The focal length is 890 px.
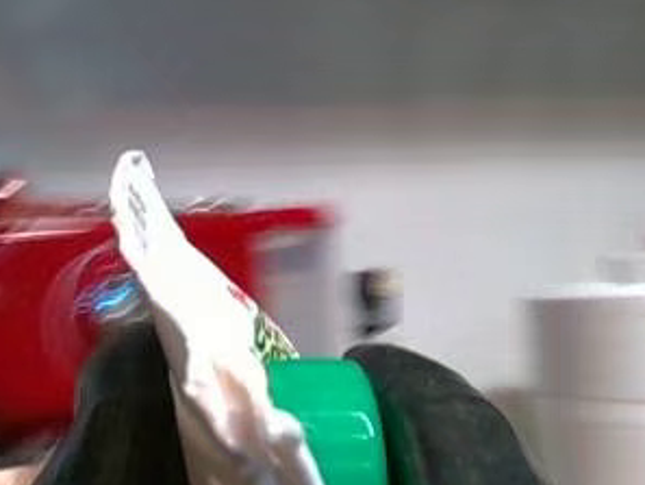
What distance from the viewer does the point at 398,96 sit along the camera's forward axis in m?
0.810

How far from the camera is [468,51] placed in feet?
2.773

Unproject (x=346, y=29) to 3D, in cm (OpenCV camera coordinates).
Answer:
(1.8, -18.7, 79.9)

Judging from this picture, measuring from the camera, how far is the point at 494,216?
0.836 m

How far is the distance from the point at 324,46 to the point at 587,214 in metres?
0.304

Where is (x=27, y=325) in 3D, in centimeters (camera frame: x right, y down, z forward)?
(-13.3, 3.7, 38.2)

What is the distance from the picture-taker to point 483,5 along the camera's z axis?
85.9 centimetres

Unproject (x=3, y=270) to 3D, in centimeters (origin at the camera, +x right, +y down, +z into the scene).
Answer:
(-14.3, 1.3, 38.1)

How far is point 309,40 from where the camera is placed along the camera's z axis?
0.785 meters

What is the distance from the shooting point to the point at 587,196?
888 mm

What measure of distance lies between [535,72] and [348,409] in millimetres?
840

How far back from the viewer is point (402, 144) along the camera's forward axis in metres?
0.806

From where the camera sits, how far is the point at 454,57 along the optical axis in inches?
33.02

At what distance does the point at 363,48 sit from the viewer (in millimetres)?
803
